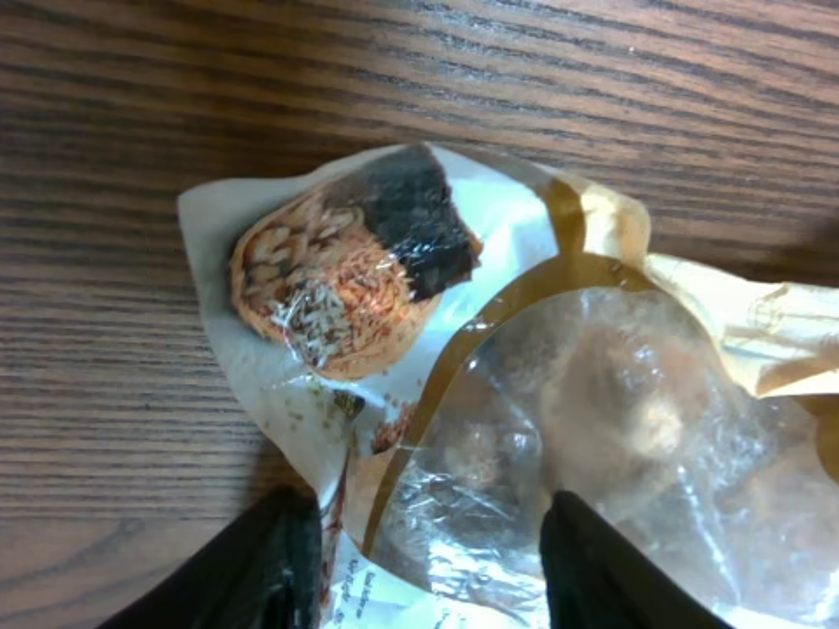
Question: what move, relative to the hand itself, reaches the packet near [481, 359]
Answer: right: 9 mm, then up: 28 mm, then forward: 5 mm

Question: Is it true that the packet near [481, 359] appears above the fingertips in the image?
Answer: yes

